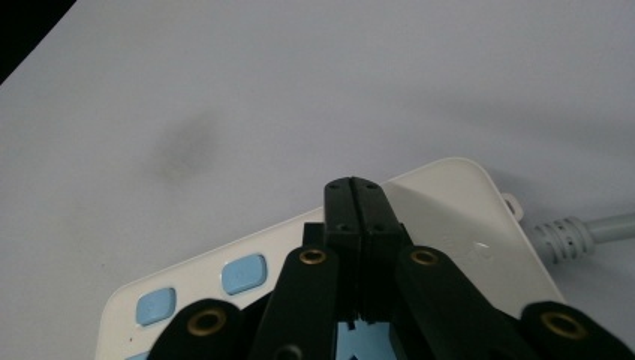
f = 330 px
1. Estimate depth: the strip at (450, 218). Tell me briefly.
About 0.102m.
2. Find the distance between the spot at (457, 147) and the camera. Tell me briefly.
Close to 0.139m.
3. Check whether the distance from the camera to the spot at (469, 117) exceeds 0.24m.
No
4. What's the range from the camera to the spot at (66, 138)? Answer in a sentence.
That's 0.294m.
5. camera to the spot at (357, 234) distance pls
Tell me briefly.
Somewhere near 0.073m.
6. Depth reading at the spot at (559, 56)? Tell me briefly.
Roughly 0.140m.
